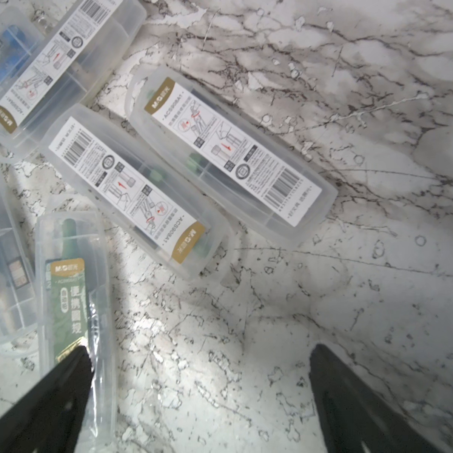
To be in line with the green-labelled case at x=70, y=289, the fingertips should slide 7.9 cm to the left.
For the fingertips to be even with the green-labelled case at x=70, y=289, the arm must advance 5.5 cm.
